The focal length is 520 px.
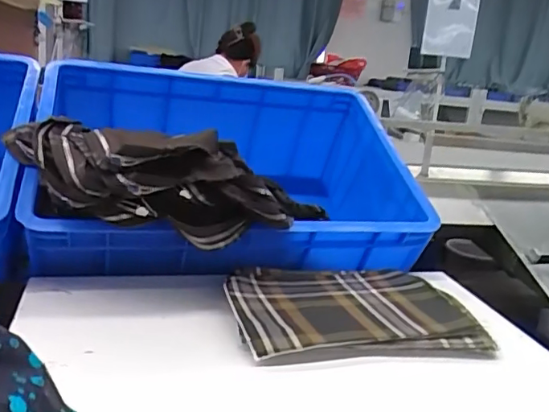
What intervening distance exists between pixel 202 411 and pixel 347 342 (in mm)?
154

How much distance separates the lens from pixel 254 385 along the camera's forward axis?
0.49 metres

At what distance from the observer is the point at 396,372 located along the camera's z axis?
0.51m

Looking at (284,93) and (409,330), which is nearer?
(409,330)

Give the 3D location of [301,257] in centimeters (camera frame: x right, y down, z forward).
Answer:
(3.5, 6.7, 68.6)

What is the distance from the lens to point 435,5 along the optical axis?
225.9cm

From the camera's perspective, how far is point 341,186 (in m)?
1.00

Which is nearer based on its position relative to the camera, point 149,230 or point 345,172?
point 149,230

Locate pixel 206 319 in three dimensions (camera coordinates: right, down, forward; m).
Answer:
(-0.070, 0.118, 0.545)

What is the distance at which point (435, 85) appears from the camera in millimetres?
2348

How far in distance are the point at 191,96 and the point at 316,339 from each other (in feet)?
1.75

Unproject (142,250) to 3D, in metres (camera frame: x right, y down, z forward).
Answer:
(-0.154, 0.052, 0.613)

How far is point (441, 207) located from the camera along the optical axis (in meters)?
1.10

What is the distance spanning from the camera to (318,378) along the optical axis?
0.49 m

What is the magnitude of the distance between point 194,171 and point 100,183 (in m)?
0.10

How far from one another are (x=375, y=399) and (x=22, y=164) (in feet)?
1.55

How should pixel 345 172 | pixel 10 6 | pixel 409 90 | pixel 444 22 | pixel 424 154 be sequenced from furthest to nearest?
pixel 409 90 → pixel 444 22 → pixel 424 154 → pixel 345 172 → pixel 10 6

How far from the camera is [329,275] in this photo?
0.65 m

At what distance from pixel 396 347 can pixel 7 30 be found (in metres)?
0.80

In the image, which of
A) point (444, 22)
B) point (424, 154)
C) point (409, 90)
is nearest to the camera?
point (424, 154)

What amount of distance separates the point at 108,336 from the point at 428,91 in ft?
7.16

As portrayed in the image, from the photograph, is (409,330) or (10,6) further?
(10,6)

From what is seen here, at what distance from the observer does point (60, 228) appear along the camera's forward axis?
56.8 cm
